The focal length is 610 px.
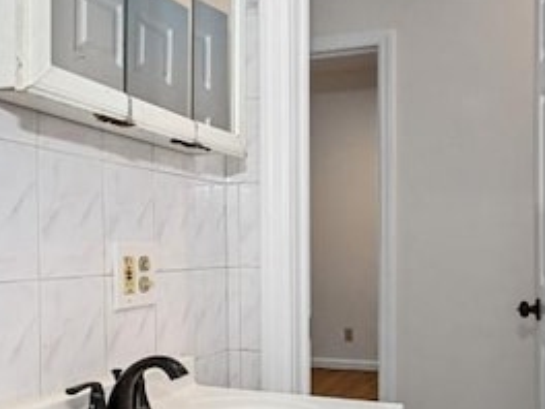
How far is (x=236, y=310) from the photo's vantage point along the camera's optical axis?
156 centimetres

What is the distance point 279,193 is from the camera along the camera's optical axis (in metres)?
1.53

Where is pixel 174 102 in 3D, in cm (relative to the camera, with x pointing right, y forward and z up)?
(-19, 127, 20)

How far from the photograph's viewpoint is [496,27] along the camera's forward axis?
2.53 metres

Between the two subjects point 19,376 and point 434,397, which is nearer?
point 19,376

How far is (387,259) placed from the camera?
2.68 m

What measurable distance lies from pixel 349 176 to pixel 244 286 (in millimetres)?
3783

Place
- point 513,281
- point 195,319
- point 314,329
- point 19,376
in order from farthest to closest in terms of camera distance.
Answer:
point 314,329 > point 513,281 > point 195,319 > point 19,376

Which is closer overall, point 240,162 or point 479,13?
point 240,162

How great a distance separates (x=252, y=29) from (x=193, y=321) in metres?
0.73

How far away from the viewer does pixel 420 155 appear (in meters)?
2.65

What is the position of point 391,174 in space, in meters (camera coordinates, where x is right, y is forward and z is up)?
(0.54, 2.69, 0.13)

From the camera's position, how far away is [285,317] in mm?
1517

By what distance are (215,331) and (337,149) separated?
3938mm

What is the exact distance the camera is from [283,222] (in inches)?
60.1

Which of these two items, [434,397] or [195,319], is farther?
[434,397]

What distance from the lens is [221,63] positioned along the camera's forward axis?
57.5 inches

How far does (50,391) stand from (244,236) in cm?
64

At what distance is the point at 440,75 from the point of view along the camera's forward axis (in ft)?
8.62

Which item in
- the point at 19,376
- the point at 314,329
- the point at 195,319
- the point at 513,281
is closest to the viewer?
the point at 19,376

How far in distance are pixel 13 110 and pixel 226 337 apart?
2.57 ft

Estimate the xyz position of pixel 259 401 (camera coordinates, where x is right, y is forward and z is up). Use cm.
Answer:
(-2, 116, -38)

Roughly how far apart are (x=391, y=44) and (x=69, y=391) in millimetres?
2179
